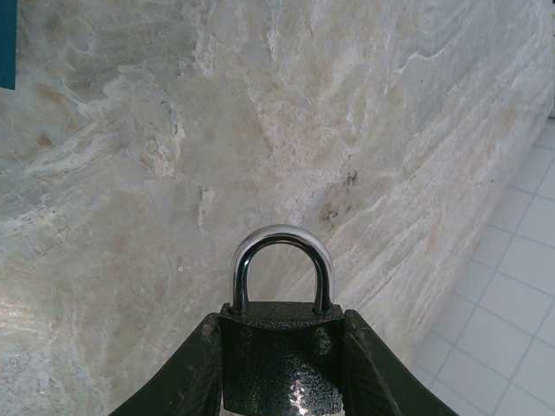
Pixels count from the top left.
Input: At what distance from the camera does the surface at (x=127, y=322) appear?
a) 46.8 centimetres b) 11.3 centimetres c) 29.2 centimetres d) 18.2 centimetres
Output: d
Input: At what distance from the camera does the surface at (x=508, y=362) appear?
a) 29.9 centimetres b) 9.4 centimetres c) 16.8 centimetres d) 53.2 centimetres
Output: d
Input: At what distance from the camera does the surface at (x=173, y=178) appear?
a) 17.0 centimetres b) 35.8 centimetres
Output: a
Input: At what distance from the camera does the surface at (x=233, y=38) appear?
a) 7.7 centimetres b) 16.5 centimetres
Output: b
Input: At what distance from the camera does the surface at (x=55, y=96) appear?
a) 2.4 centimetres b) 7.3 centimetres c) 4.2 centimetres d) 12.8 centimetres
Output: d
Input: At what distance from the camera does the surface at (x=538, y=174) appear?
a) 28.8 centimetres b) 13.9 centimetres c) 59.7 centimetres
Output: c
